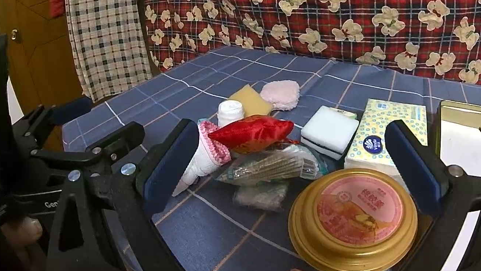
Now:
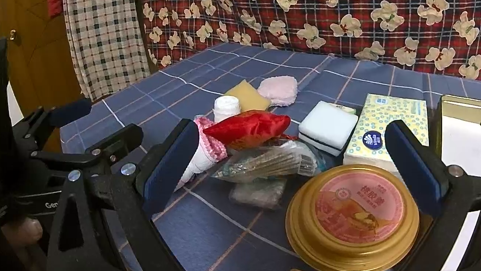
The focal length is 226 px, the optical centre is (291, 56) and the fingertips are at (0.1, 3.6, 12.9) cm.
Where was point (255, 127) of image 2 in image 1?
[259, 132]
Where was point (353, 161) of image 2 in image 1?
[354, 165]
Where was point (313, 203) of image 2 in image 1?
[315, 206]
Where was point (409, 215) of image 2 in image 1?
[408, 217]
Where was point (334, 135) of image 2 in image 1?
[335, 140]
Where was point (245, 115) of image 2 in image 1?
[249, 120]
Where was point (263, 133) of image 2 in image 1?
[267, 137]
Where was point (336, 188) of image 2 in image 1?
[337, 191]
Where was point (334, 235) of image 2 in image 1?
[336, 236]
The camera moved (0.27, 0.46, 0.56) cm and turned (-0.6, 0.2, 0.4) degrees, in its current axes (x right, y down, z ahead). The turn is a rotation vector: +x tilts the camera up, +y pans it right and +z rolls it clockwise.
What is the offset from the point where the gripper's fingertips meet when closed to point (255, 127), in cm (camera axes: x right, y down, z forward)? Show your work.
Match in image 1: (259, 132)
Lens distortion: small
With the camera's turn undone = (259, 132) rotated by (0.6, -0.2, -0.4) degrees = (259, 130)
Parallax in x = 259 − 255 = 4 px, too small to triangulate
Depth by eye ≈ 19.7 cm
Right of the camera ≈ -3.3 cm
Down from the camera ≈ 6.5 cm
Offset = (right, down, depth) − fingertips = (-3.3, 6.5, 19.7) − (0.1, 3.6, 12.9) = (-3.4, 2.9, 6.8) cm
Between the fingers? no
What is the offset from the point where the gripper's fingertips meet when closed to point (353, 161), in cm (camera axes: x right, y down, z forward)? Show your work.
Match in image 1: (354, 165)
Lens distortion: too large to triangulate
Depth by eye ≈ 21.0 cm
Right of the camera ≈ 6.5 cm
Down from the camera ≈ 11.0 cm
Offset = (right, down, depth) − fingertips = (6.5, 11.0, 21.0) − (0.1, 3.6, 12.9) = (6.4, 7.4, 8.1) cm
Between the fingers? no
